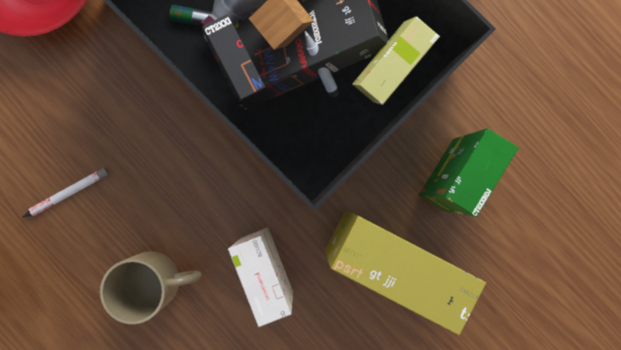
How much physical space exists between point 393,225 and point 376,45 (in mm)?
266

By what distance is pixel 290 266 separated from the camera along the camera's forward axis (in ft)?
3.250

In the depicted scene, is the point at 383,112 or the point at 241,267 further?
the point at 383,112

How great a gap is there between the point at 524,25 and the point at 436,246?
308 millimetres

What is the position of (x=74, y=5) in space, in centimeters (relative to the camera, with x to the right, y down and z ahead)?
(-30.0, -21.5, 97.0)

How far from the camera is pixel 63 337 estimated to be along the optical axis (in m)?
0.986

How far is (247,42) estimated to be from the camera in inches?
34.73

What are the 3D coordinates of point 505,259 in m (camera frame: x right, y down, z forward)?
(0.251, 0.108, 0.994)

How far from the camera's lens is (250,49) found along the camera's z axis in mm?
878

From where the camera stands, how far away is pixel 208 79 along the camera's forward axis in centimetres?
99.0

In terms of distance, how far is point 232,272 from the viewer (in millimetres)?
990

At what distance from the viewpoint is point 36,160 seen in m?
0.989

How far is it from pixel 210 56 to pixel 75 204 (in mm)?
259

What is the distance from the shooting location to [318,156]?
990mm

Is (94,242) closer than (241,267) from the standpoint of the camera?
No

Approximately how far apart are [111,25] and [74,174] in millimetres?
199

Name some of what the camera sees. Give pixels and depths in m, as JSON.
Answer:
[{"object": "box", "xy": [232, 58], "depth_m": 0.788}, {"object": "pen", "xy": [67, 192], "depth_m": 0.978}]

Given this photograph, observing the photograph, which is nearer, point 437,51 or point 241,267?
point 241,267
